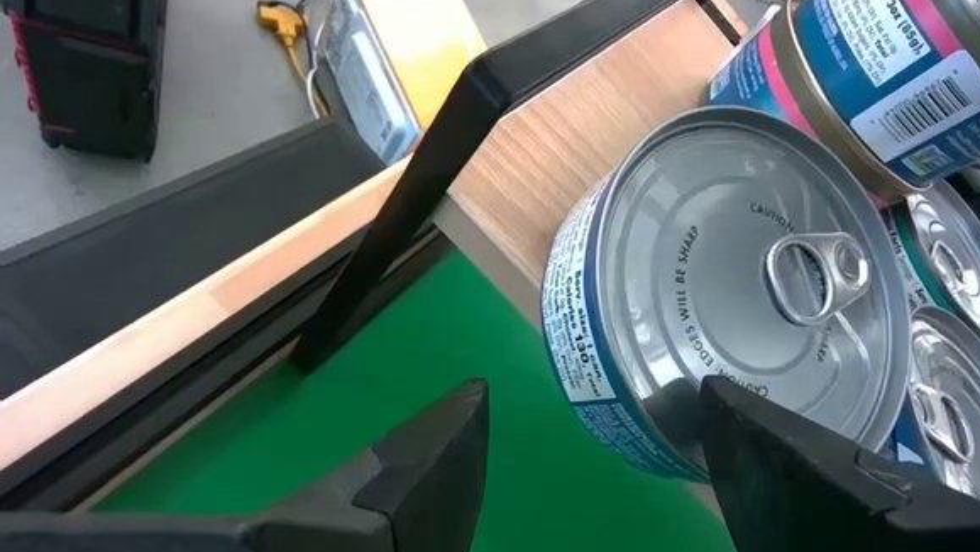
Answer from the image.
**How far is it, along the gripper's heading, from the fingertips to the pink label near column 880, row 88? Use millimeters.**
79 mm

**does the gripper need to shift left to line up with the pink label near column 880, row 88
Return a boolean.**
false

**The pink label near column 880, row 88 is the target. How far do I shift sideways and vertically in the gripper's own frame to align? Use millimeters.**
90 mm right and 61 mm up

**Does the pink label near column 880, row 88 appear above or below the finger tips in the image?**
above

